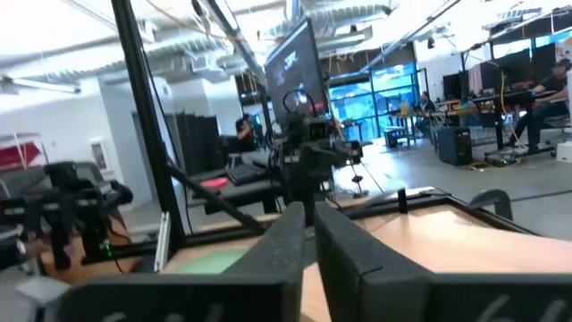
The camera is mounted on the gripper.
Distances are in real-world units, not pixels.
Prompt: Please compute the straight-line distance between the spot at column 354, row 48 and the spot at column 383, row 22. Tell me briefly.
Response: I get 0.7 metres.

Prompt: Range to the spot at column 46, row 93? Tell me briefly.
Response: Close to 4.8 metres.

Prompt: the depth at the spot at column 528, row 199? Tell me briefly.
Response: Approximately 2.8 metres.

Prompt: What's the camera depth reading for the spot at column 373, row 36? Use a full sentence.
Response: The camera is 5.6 metres from the spot at column 373, row 36.

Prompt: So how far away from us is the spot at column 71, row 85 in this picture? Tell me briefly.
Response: Looks like 4.9 metres.

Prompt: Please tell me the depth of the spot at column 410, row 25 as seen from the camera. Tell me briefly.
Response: Somewhere near 5.5 metres.

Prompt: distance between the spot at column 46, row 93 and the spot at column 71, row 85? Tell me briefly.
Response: I get 0.4 metres.

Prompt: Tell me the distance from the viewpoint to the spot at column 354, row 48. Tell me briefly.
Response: Around 5.6 metres.

